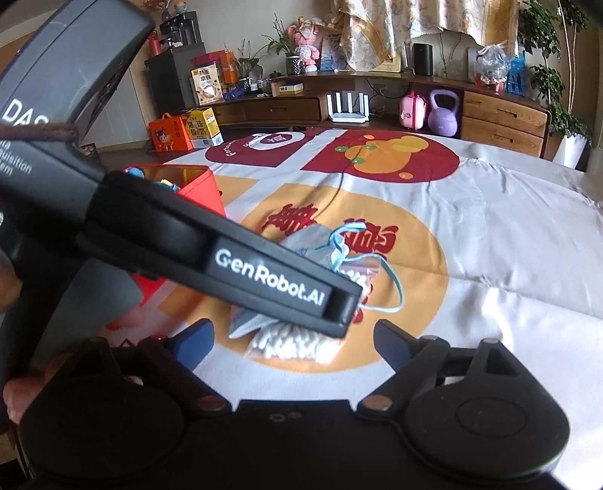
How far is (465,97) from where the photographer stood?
1.076 meters

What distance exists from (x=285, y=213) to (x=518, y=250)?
246 mm

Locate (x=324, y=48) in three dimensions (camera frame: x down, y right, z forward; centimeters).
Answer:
(-139.7, 19.2, 149.9)

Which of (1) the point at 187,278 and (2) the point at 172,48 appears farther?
(2) the point at 172,48

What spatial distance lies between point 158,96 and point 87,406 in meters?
2.720

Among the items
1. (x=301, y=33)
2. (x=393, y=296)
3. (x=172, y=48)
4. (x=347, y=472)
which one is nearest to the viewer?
(x=347, y=472)

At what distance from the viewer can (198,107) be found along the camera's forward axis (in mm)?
1898

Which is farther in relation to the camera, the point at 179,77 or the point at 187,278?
the point at 179,77

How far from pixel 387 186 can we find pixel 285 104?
62.60 inches

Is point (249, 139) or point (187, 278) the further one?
point (249, 139)

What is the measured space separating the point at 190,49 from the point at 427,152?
233.2 centimetres

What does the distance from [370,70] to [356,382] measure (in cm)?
181.4

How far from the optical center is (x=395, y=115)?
1566 millimetres

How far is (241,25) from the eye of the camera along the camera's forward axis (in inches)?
63.08

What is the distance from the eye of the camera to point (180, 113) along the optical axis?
1.956 metres

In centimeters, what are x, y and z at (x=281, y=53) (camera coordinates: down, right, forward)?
(-147.4, -10.3, 164.6)

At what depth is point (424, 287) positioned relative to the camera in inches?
7.65

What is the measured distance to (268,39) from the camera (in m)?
1.620

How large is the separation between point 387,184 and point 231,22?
7.465 feet

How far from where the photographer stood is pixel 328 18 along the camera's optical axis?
4.262 ft

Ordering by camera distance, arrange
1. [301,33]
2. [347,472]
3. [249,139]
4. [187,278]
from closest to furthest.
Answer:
[347,472]
[187,278]
[249,139]
[301,33]

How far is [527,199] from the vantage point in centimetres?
26.8

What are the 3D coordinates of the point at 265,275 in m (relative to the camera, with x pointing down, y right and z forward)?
(0.005, -0.008, 0.076)
